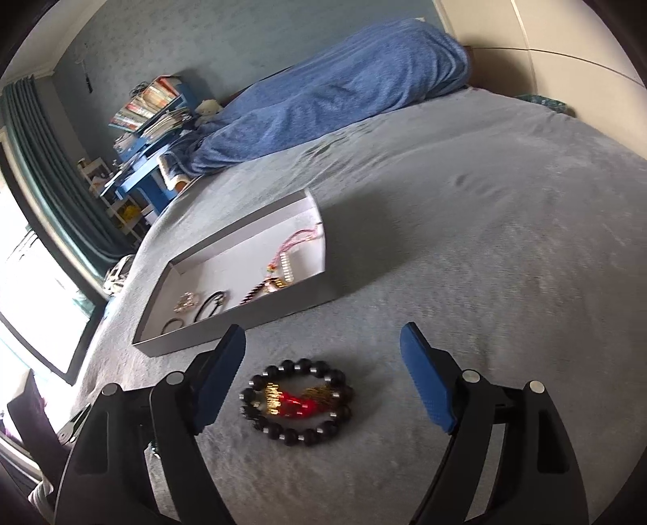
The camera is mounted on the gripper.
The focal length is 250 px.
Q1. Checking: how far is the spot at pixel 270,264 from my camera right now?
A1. 30.4 cm.

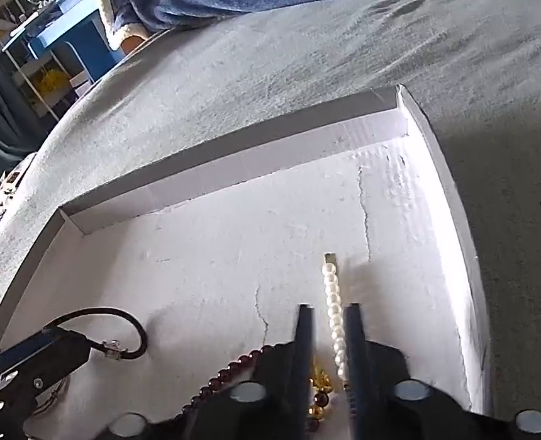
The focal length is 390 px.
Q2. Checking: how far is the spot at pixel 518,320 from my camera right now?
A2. 11.9 cm.

